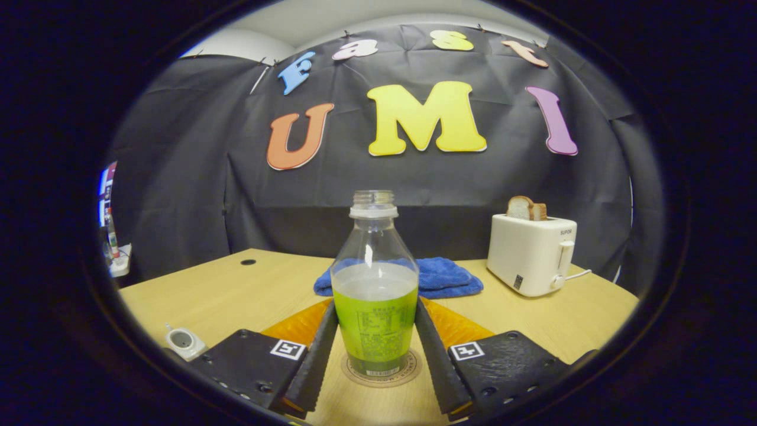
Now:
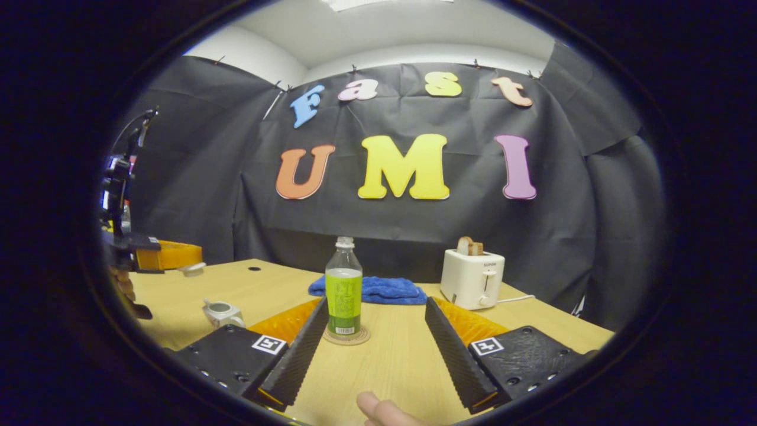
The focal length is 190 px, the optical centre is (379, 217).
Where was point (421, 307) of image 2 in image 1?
[474, 299]
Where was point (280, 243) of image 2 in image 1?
[278, 225]
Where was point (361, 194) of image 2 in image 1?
[372, 151]
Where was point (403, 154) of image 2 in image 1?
[421, 101]
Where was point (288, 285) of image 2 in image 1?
[290, 281]
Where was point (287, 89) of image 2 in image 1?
[273, 63]
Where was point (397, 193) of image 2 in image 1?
[420, 146]
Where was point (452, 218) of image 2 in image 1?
[493, 175]
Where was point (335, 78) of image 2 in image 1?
[327, 44]
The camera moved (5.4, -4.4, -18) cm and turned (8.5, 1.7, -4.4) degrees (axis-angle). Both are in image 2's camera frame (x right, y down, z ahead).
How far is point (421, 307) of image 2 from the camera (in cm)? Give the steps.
Same point in image 1: (474, 299)
Lens distortion: too large to triangulate
Estimated depth ≈ 45.6 cm
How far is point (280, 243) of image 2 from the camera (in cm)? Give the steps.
Same point in image 1: (278, 225)
Lens distortion: too large to triangulate
Estimated depth ≈ 89.8 cm
